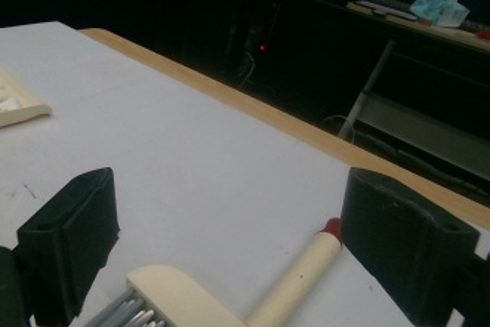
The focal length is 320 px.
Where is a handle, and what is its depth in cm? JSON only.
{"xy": [265, 321], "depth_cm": 20.5}
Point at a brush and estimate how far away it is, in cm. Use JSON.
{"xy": [166, 318], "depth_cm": 18.6}
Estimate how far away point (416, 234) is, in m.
0.071
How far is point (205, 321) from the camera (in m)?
0.187
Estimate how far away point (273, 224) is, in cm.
29.2
